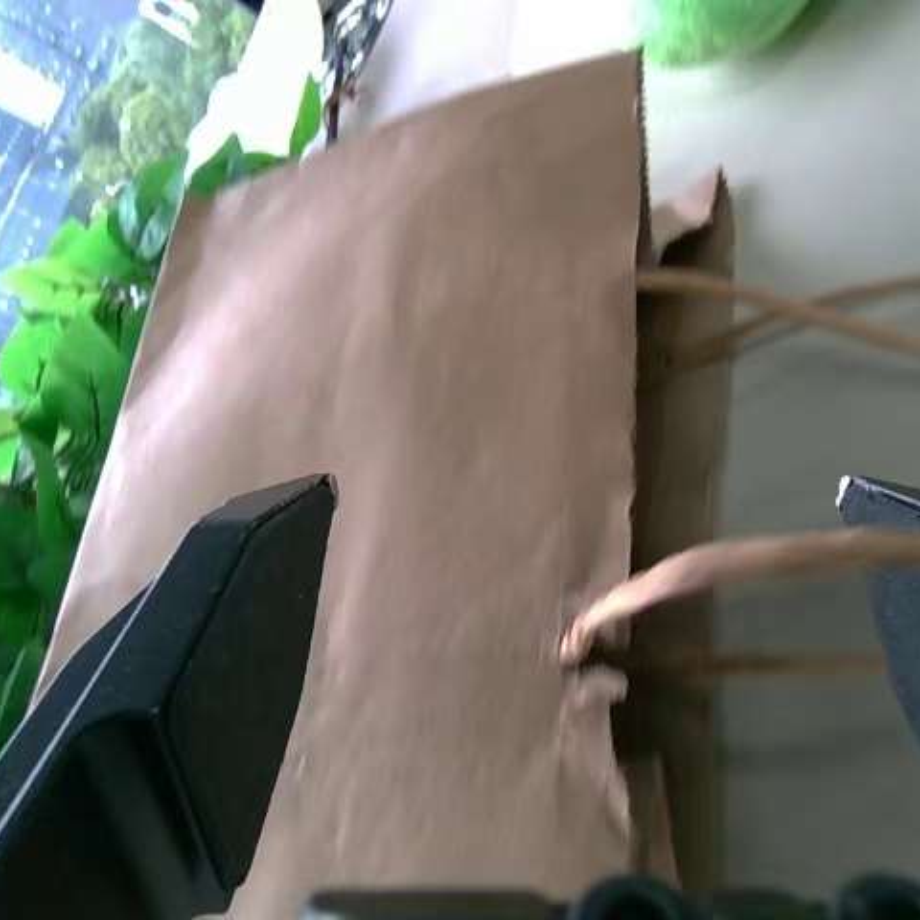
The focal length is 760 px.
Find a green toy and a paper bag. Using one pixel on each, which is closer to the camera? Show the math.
Green toy: pixel (685, 33), depth: about 19.1 cm
Paper bag: pixel (399, 315), depth: about 16.5 cm
Compare the depths: 16.5 < 19.1
Answer: paper bag
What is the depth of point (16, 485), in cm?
31.7
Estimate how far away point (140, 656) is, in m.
0.064
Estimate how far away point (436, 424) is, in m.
0.151
